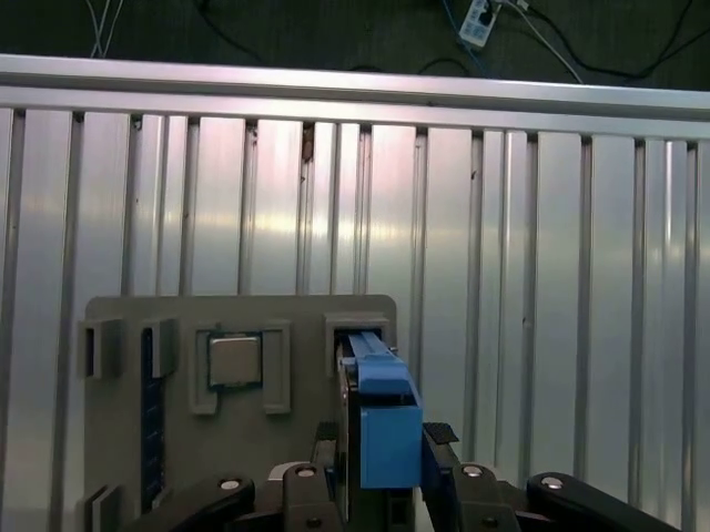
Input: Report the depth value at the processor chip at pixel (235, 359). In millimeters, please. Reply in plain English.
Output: The depth of the processor chip at pixel (235, 359) is 283 millimeters.
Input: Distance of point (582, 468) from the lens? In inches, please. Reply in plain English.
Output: Point (582, 468) has a depth from the camera of 12.1 inches.
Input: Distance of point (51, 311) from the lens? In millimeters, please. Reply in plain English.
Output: Looking through the camera, point (51, 311) is about 297 millimeters away.
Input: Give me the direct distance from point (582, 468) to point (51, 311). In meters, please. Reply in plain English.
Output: Straight-line distance, point (582, 468) to point (51, 311): 0.384 meters.
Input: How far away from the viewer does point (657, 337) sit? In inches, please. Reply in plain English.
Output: The distance between the lens and point (657, 337) is 12.3 inches.
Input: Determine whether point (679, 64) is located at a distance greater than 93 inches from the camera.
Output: no
